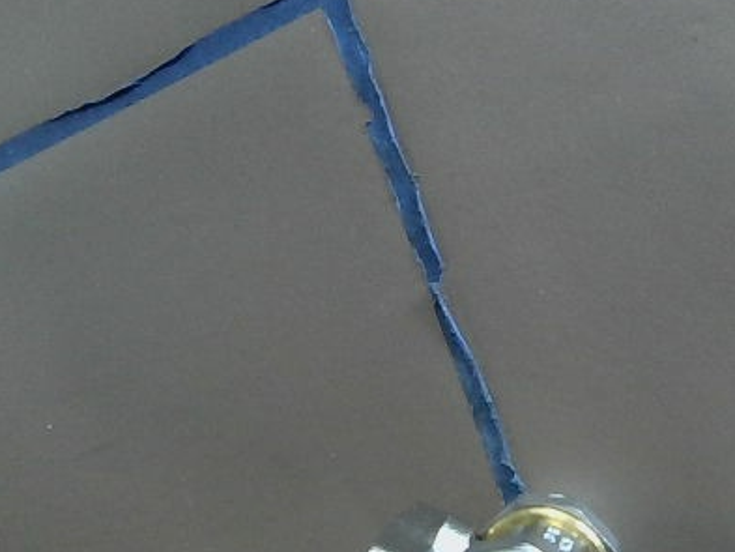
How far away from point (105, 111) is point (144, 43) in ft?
0.09

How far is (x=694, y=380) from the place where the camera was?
0.25m

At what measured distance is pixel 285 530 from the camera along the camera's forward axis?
0.955ft

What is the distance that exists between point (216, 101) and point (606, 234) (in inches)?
5.54

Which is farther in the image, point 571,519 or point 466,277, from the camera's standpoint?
point 466,277

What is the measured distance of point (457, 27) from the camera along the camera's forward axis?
0.28 m

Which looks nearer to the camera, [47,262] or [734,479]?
[734,479]

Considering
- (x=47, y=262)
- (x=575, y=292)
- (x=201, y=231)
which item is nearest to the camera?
(x=575, y=292)

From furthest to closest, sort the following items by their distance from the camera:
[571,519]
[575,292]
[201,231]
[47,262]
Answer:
[47,262], [201,231], [575,292], [571,519]

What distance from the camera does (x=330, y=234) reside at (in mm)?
289

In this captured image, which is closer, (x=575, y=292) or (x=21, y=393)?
(x=575, y=292)

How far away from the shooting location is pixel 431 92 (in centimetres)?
28.0

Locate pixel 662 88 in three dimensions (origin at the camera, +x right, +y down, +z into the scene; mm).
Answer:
(88, -56, 256)

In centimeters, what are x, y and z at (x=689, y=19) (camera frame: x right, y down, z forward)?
(9.5, -7.6, 25.4)

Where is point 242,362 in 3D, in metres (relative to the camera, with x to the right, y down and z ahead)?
(-0.043, 0.030, 0.299)

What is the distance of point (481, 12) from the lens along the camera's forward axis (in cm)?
27.5

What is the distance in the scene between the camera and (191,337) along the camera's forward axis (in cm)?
30.5

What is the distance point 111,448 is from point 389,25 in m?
0.18

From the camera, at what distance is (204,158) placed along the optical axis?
0.31 metres

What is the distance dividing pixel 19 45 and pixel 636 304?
0.24 m

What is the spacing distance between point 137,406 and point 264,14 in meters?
0.14

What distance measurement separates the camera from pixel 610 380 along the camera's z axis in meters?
0.26

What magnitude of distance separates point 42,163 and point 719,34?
0.777ft
